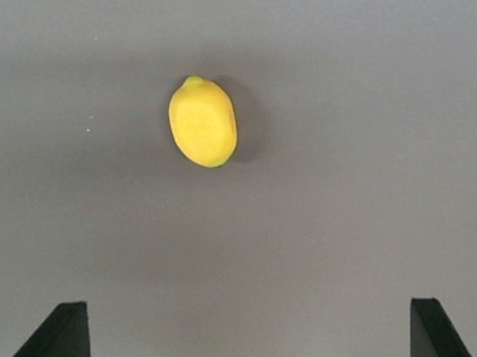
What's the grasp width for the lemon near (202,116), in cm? 6.1 cm
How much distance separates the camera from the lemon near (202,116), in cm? 51.4 cm
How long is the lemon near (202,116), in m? 0.089 m
